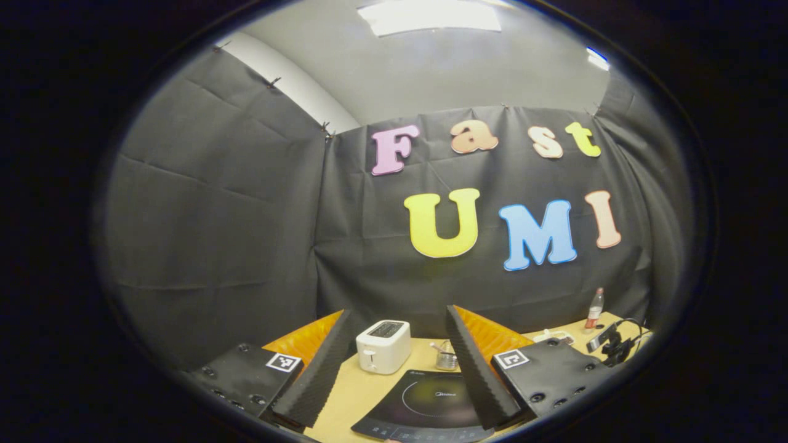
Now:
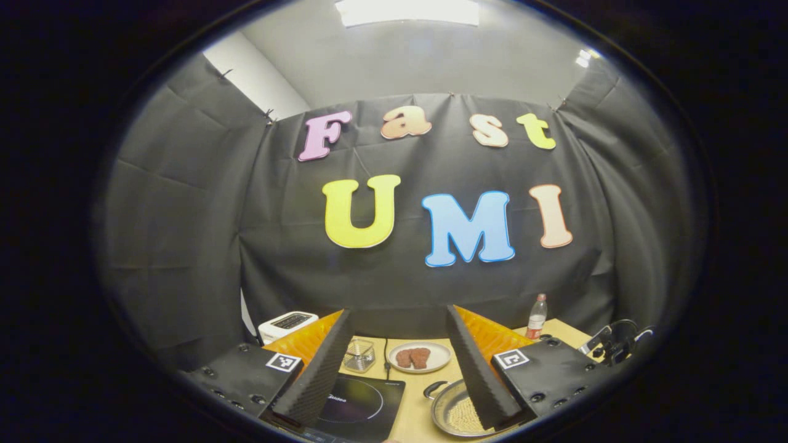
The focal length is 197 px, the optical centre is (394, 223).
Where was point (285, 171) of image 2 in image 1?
[360, 186]
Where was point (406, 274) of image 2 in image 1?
[489, 279]
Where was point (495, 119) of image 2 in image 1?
[549, 130]
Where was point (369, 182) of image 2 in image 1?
[450, 196]
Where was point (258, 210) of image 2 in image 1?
[334, 223]
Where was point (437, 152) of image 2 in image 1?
[505, 165]
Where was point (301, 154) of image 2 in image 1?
[374, 168]
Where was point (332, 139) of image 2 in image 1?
[404, 153]
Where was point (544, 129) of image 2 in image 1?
[589, 137]
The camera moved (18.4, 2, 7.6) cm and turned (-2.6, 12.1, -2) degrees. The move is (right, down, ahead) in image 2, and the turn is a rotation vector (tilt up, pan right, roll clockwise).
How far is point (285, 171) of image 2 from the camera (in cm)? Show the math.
Same point in image 1: (360, 186)
Lens distortion: too large to triangulate
Depth by eye ≈ 91.1 cm
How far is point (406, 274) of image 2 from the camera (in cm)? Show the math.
Same point in image 1: (489, 279)
Lens distortion: too large to triangulate
Depth by eye ≈ 74.5 cm
